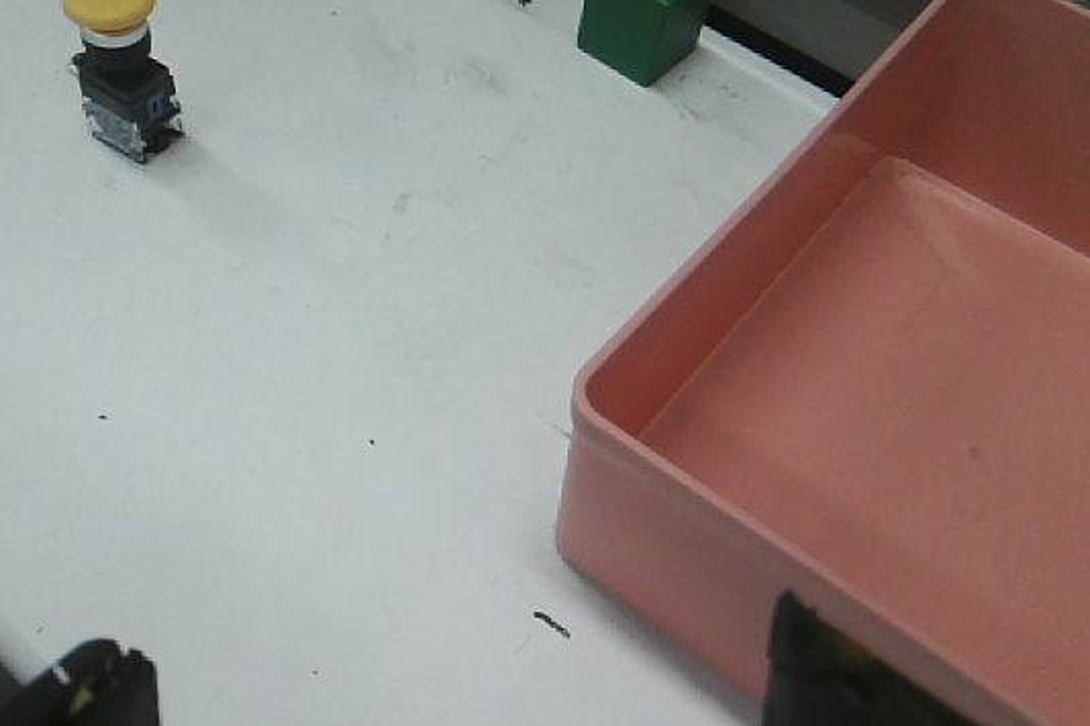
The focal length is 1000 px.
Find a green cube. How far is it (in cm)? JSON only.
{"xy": [641, 15], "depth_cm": 50.7}
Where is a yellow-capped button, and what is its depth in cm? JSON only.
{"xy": [107, 1], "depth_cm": 42.3}
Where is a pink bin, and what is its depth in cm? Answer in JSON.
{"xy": [841, 415], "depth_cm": 42.2}
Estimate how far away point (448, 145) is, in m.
0.503
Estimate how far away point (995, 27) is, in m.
0.444
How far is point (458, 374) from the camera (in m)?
0.427
